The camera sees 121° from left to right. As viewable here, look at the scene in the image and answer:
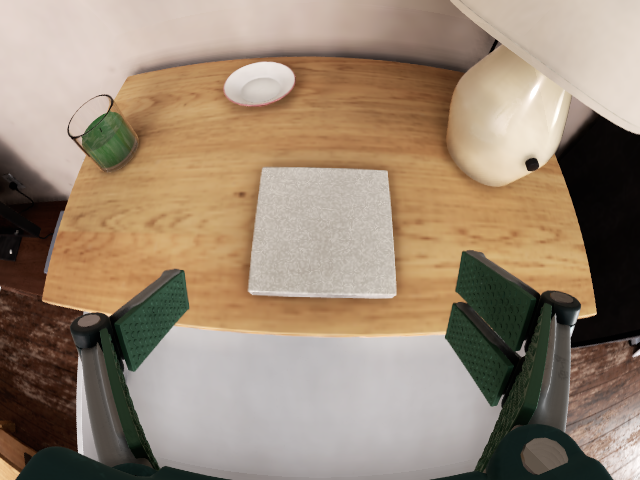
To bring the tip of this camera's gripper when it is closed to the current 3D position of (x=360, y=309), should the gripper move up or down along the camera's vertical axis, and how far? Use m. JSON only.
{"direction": "down", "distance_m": 0.039}

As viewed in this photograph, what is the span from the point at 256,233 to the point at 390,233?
5.64 inches

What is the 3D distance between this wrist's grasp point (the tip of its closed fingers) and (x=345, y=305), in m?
0.14

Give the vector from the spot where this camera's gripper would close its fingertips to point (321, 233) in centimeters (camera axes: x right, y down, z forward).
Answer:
(0.1, -4.0, 14.5)

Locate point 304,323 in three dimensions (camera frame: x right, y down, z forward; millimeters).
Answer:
(-16, 85, 301)

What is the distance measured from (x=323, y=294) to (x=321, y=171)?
5.65 inches

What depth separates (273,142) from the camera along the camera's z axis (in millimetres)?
385

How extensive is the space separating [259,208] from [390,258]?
0.15m

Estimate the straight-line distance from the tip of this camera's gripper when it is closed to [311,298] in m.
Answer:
0.14

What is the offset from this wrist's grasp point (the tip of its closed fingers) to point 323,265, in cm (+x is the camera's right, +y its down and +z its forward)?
(0.3, -0.7, 13.2)

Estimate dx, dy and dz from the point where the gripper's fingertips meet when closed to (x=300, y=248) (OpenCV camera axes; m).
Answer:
(-0.021, -0.024, 0.139)

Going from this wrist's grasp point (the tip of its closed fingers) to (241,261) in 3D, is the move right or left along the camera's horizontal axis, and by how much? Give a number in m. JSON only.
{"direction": "left", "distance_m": 0.087}

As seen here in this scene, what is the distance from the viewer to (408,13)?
14.96 inches

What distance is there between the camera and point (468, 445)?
392 millimetres

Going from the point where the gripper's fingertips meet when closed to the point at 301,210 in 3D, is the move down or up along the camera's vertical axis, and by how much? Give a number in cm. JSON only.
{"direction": "up", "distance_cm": 6.5}

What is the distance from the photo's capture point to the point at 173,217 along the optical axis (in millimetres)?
344

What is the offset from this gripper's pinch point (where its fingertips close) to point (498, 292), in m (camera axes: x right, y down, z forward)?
(0.084, -0.008, -0.049)

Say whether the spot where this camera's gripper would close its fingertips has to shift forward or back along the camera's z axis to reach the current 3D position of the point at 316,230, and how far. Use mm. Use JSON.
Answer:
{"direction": "forward", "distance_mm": 147}

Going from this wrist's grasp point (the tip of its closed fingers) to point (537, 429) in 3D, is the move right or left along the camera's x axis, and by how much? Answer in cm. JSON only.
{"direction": "right", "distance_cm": 4.3}

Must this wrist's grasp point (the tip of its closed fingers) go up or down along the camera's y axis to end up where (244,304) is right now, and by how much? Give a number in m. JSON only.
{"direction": "down", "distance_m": 0.035}
